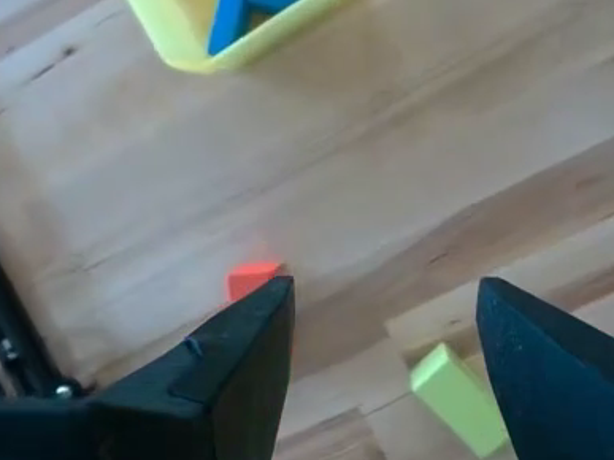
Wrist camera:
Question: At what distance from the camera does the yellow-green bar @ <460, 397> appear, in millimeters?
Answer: approximately 309 mm

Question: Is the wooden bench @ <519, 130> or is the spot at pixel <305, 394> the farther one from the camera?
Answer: the spot at pixel <305, 394>

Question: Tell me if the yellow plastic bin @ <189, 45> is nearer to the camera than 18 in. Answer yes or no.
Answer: yes

